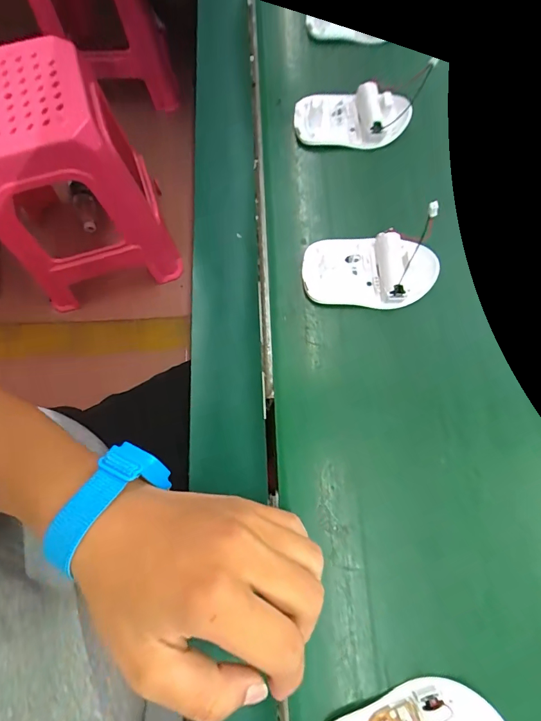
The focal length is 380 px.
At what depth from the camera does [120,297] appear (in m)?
1.184

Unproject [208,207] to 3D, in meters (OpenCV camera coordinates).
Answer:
(-0.050, -0.124, 0.308)

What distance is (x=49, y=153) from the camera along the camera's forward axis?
2.353ft

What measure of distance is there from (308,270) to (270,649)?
0.757ft

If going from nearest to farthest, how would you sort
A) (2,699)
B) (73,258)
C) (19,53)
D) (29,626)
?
(2,699) → (29,626) → (19,53) → (73,258)

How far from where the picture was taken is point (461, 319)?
0.282 m

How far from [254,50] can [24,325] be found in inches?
42.62

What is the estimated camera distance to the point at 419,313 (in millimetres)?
281

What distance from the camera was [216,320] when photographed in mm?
265

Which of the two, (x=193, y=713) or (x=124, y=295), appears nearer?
(x=193, y=713)

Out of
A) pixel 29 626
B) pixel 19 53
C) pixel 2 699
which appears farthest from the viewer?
pixel 19 53

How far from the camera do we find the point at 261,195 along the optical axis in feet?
1.047

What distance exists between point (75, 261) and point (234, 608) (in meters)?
1.058

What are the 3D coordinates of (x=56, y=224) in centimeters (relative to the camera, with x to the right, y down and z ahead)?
(-67.8, -43.1, 120.2)

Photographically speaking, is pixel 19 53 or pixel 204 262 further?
pixel 19 53

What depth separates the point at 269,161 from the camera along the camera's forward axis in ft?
1.088

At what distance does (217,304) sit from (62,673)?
279 mm

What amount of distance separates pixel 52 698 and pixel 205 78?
1.720 ft

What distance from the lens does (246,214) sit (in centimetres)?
30.8

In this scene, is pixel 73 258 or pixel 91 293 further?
pixel 91 293

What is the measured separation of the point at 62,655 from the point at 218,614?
8.23 inches

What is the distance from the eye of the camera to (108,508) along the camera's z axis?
0.189 metres

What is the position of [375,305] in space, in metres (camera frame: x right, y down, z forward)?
(0.078, -0.041, 0.283)
